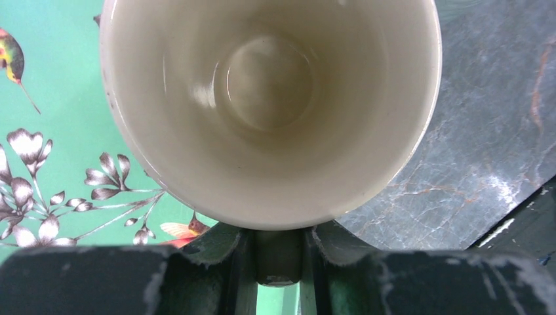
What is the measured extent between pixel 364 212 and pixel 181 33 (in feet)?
0.748

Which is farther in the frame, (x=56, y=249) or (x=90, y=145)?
(x=90, y=145)

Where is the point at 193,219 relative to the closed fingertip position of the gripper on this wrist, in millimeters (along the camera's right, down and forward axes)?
(-76, 35, 99)

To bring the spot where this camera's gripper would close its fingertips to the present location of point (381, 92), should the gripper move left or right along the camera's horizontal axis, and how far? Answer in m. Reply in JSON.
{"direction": "right", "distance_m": 0.037}

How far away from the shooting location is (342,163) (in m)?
0.101

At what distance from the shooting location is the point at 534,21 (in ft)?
0.867

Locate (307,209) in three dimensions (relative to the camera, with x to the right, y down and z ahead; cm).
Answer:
(0.8, 1.6, 9.0)

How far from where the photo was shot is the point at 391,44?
0.309 feet

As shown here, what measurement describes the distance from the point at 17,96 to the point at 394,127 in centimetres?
27.7

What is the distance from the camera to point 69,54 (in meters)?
0.220

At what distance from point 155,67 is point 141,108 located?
0.050 feet

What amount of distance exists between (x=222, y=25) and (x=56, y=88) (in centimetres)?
18.4

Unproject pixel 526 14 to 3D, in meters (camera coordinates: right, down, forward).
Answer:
(0.227, -0.134, 0.262)

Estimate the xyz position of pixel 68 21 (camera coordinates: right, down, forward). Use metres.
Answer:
(-0.165, -0.105, 0.216)

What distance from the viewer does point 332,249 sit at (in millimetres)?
72

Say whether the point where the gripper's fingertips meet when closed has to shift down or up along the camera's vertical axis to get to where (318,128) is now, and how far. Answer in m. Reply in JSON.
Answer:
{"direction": "up", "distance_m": 0.033}

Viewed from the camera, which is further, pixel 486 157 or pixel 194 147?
pixel 486 157

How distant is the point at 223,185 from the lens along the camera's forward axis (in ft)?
0.297

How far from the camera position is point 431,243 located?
284mm

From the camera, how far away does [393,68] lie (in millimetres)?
95

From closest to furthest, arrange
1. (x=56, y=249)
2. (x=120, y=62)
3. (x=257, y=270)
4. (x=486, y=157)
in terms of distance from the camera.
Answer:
(x=56, y=249) → (x=120, y=62) → (x=257, y=270) → (x=486, y=157)

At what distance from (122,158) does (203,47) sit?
16.0 cm

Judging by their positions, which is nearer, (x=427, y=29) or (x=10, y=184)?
(x=427, y=29)

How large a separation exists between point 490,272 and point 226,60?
139 mm

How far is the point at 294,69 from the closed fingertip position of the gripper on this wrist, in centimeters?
6.7

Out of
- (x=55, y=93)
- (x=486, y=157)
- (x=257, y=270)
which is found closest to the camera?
(x=257, y=270)

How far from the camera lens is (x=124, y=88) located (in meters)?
0.079
